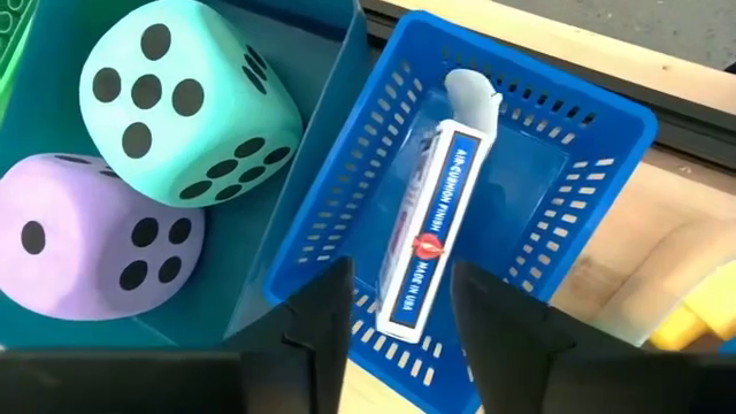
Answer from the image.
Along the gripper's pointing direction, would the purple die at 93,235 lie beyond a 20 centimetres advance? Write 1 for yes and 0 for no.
0
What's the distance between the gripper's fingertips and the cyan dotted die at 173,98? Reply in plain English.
About 13.2 centimetres straight-line.
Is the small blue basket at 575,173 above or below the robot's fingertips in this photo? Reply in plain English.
In the photo, the small blue basket at 575,173 is above the robot's fingertips.
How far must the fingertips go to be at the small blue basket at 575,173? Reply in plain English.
I estimate 12.0 centimetres.
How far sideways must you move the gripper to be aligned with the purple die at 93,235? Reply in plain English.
From here, 14.4 centimetres to the left.
